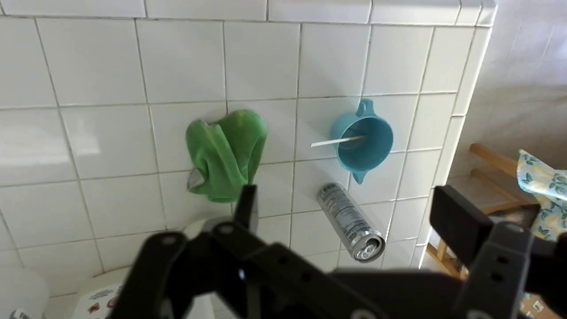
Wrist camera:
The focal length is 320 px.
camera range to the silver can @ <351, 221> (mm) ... 505
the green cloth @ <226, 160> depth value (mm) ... 493
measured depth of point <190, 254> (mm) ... 110
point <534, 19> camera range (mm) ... 1633
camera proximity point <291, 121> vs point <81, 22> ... point <81, 22>
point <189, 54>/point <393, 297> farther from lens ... point <189, 54>
